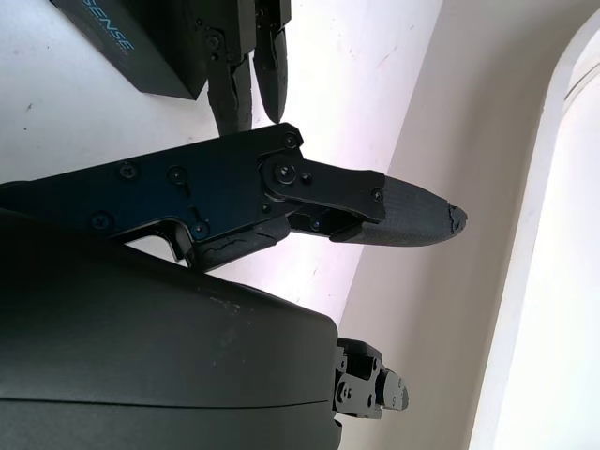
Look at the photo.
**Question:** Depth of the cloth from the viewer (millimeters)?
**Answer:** No cloth in view.

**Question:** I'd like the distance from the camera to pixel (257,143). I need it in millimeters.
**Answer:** 89 mm.

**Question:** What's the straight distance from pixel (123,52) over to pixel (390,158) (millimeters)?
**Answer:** 552 mm.

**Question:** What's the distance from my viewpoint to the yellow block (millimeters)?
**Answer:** Not in this picture.

